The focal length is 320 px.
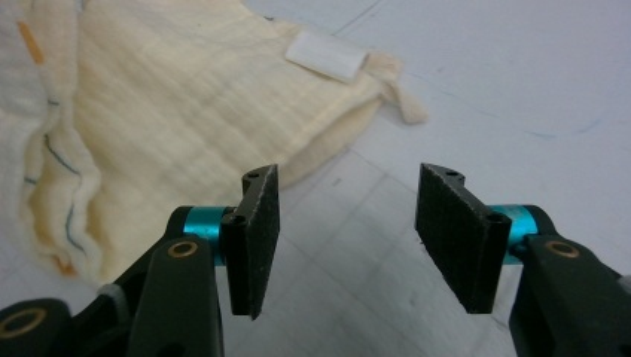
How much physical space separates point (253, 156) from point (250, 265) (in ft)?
0.19

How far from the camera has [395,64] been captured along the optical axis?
0.17 meters

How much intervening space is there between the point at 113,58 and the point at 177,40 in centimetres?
3.1

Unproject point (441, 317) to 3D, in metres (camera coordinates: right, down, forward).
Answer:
(0.042, 0.046, 0.107)

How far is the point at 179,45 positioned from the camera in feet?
0.52

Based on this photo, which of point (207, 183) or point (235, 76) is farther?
point (235, 76)

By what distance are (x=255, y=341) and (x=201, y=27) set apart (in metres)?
0.16

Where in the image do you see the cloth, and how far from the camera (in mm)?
(179,112), 133 mm

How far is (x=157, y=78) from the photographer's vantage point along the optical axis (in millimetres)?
144

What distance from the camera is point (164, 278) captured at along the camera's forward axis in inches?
2.26

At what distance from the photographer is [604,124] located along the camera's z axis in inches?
5.90

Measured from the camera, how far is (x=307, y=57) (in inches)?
6.30

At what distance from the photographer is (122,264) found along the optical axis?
0.307ft

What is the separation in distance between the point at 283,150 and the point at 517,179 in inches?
3.88

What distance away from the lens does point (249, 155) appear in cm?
12.0

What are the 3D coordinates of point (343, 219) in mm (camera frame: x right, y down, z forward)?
(11, 15, 124)

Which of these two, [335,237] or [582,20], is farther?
[582,20]

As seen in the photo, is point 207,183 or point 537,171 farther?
point 537,171
